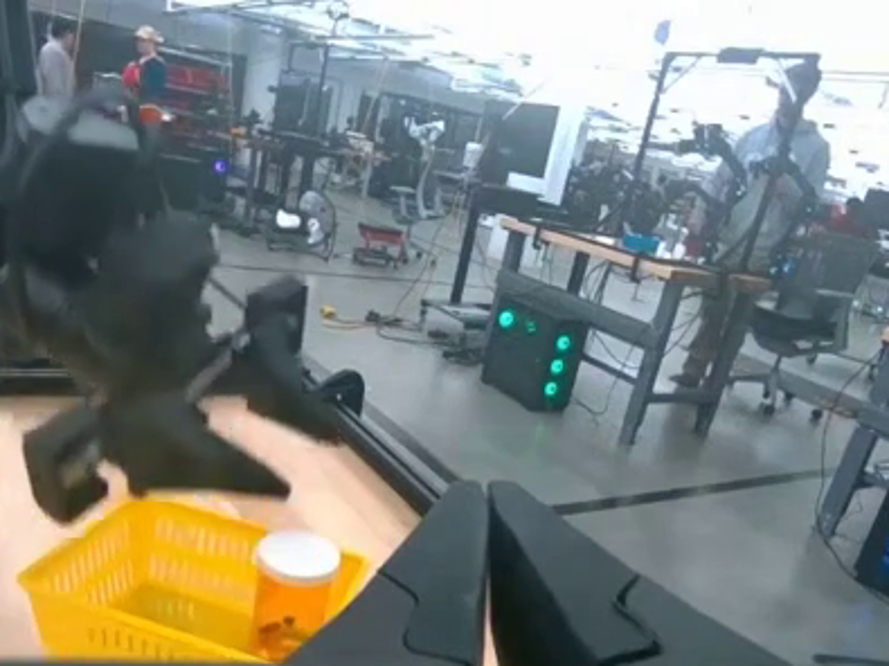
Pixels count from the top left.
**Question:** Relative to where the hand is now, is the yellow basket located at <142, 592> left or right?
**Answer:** left

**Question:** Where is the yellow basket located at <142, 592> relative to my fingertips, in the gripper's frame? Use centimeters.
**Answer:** left: 17.1 centimeters; down: 20.9 centimeters; forward: 27.5 centimeters

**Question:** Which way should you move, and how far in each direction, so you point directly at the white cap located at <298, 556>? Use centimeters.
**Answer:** left: 7.0 centimeters; down: 16.3 centimeters

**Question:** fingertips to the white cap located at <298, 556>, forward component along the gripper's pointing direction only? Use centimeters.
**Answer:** ~24.4 centimeters

